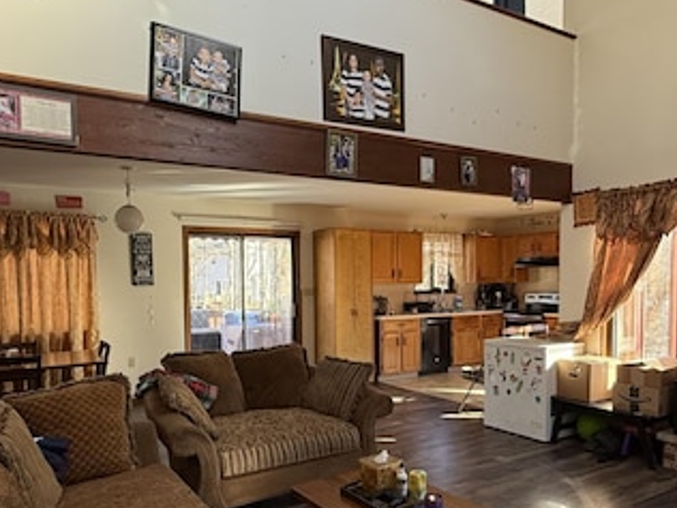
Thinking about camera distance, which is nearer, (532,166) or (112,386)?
(112,386)

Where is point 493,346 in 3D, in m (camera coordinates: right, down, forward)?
(1.37, 0.84, 5.02)

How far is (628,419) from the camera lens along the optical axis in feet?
13.3

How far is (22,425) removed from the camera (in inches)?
90.1

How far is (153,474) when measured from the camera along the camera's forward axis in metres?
2.61

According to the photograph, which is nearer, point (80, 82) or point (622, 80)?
point (80, 82)

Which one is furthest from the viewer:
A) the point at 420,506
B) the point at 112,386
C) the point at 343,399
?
the point at 343,399

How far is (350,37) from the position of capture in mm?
4004

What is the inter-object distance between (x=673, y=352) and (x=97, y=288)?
5279 mm

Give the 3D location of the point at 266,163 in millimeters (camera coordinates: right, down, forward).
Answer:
(-451, -539, 3606)

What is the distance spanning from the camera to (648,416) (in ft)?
13.0

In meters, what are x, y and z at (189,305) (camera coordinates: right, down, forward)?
(-1.71, 0.61, 6.43)

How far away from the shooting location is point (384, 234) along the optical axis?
24.6 feet

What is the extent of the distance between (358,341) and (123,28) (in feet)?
15.9

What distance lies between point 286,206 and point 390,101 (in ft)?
10.5

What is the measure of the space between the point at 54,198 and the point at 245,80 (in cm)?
303

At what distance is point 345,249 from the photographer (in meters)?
7.14

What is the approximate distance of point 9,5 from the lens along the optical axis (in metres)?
2.90

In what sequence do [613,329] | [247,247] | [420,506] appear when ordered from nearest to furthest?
[420,506]
[613,329]
[247,247]

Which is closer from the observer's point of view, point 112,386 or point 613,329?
point 112,386

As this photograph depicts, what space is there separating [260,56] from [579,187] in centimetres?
309

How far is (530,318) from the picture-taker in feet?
25.8

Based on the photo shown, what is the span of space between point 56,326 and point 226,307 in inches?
76.4
